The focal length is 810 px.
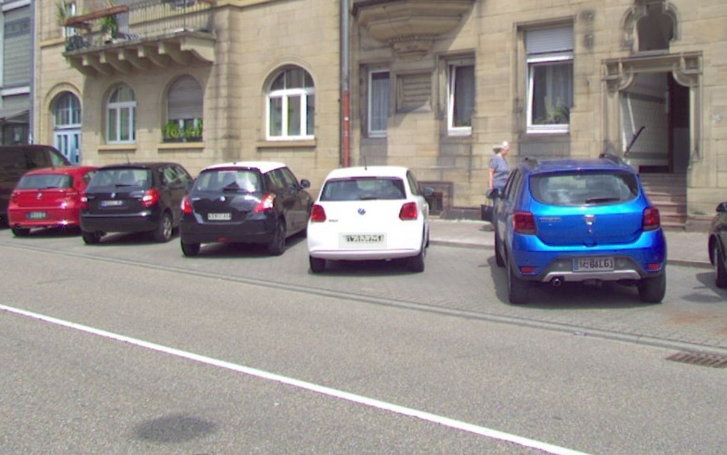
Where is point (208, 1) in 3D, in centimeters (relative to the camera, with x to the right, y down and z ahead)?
(-414, -584, 2109)

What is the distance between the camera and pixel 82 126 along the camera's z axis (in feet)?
88.3

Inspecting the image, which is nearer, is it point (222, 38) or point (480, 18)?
point (480, 18)

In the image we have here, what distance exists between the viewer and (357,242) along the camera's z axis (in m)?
11.1

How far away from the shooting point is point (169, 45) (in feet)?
70.8

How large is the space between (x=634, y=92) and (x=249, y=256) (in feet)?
25.7

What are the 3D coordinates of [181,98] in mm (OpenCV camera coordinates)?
(-5220, -3574, 22943)

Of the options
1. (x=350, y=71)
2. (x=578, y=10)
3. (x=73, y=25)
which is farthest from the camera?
(x=73, y=25)

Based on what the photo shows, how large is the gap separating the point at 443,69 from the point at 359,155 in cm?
295

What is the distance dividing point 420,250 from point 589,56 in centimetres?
606

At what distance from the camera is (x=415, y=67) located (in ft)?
57.6

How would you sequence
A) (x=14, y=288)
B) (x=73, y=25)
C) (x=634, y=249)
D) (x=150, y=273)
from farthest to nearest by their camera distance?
1. (x=73, y=25)
2. (x=150, y=273)
3. (x=14, y=288)
4. (x=634, y=249)

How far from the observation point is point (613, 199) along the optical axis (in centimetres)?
863

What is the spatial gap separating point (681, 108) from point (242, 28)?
11.2 meters

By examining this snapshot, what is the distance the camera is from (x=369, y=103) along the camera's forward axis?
18814mm

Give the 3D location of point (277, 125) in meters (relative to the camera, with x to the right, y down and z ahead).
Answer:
(-2.26, -2.62, 21.20)

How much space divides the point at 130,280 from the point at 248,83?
10.8 metres

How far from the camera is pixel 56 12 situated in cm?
2798

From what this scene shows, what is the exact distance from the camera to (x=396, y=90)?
709 inches

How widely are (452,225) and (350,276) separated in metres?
5.77

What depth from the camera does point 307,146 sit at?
19.8m

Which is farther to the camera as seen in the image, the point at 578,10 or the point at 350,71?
the point at 350,71
